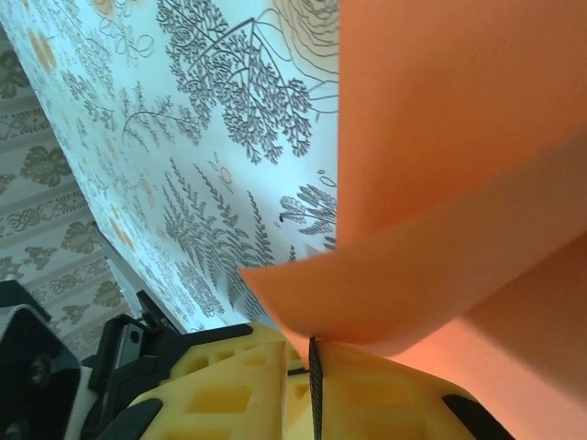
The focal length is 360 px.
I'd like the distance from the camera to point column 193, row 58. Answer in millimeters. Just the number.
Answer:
131
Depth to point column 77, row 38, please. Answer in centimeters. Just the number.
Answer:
22.2
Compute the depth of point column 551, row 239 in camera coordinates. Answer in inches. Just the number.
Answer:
2.5
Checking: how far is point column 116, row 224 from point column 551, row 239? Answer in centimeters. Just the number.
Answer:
44.1
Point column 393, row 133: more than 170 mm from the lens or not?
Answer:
no
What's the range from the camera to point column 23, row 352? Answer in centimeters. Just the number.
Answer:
10.8
